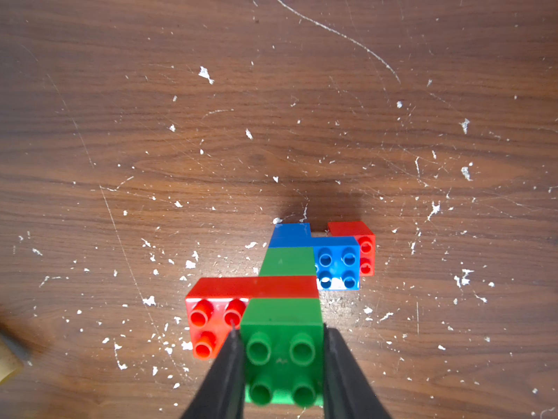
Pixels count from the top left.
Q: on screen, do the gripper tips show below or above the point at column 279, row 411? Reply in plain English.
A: In the photo, the gripper tips are above the point at column 279, row 411.
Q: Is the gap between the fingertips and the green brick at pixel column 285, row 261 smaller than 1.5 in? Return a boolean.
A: False
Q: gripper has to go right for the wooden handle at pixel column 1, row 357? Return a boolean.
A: False
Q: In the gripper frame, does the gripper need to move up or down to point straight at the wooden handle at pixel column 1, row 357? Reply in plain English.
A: For pointing at the wooden handle at pixel column 1, row 357, the required vertical shift in the end effector's frame is down.
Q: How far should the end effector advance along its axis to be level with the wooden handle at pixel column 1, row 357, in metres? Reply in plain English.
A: To be level with the wooden handle at pixel column 1, row 357, the gripper must still advance 0.094 m.
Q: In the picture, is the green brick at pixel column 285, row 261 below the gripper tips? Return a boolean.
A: False.
